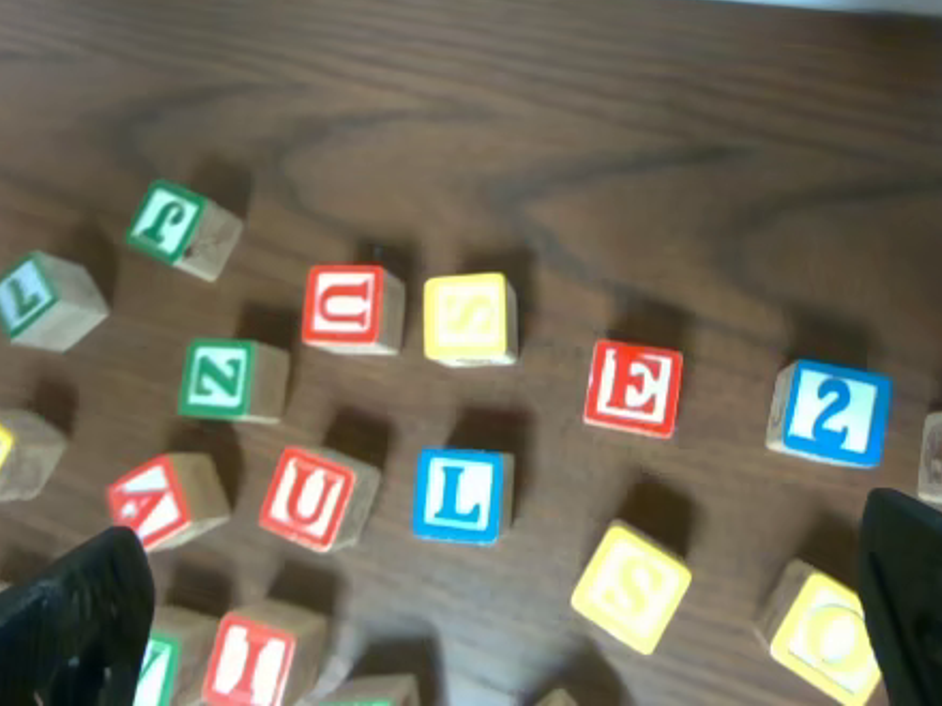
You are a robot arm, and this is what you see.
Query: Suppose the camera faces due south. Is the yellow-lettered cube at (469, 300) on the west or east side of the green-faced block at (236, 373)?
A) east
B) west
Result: B
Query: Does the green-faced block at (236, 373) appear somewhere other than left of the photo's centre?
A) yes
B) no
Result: B
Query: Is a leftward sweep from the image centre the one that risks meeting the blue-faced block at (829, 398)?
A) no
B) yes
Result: A
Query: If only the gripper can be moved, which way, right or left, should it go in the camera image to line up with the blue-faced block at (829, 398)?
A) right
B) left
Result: A
